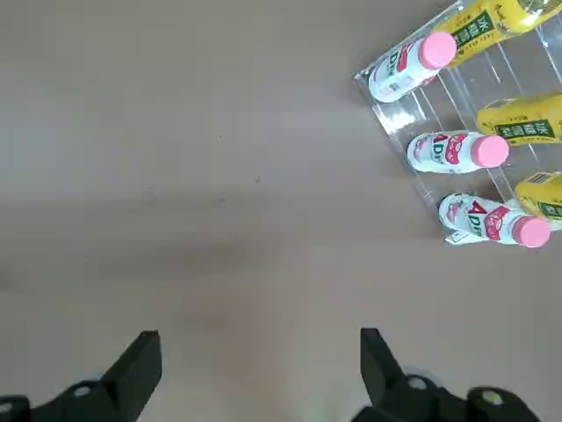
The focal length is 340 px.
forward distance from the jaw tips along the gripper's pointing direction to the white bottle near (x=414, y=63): 28.9 centimeters
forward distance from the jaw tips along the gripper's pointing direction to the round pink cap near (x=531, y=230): 27.6 centimeters
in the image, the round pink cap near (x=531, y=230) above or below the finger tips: above
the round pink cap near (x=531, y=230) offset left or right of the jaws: 32.5 centimeters right
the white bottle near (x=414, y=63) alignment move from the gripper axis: 17.2 centimeters right; 20.7 centimeters up
